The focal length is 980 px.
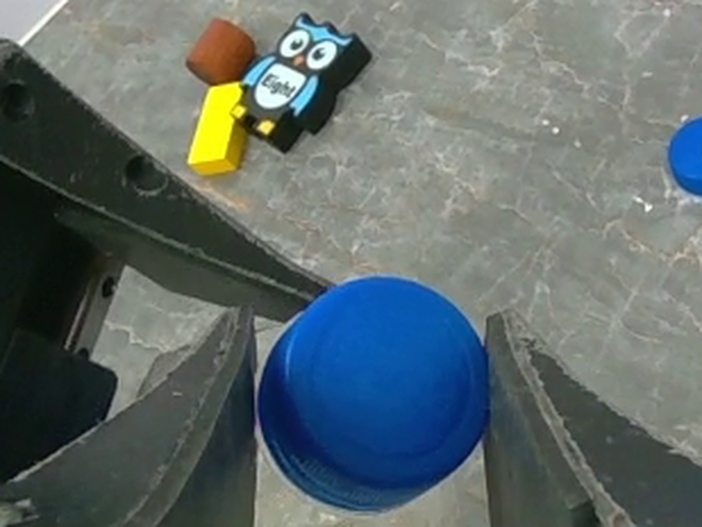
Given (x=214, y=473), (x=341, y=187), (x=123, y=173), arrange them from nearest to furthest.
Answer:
(x=214, y=473), (x=123, y=173), (x=341, y=187)

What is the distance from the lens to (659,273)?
369 mm

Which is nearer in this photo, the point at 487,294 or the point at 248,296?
the point at 248,296

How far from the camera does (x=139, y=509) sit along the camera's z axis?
0.078 metres

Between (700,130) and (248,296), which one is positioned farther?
(700,130)

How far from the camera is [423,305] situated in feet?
0.442

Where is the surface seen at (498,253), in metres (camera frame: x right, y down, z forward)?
(0.062, -0.005, 0.410)

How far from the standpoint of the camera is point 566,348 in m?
0.375

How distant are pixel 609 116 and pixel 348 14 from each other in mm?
178

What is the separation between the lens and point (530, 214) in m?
0.411

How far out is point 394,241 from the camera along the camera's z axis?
17.34 inches

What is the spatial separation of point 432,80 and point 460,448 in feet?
1.197

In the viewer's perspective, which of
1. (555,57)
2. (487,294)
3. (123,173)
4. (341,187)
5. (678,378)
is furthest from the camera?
(341,187)

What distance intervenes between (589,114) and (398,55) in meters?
0.118

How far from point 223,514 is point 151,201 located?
11.8 cm

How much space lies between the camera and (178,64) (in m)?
0.587

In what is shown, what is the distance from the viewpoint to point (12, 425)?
218mm

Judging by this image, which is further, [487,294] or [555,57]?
[555,57]

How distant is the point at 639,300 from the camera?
368 millimetres

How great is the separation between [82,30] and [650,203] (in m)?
0.429

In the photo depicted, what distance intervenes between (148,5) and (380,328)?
1.801 feet

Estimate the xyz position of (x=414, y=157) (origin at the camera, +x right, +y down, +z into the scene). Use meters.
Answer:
(0.030, -0.050, 0.457)

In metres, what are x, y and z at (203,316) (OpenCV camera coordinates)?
(-0.071, 0.025, 0.480)
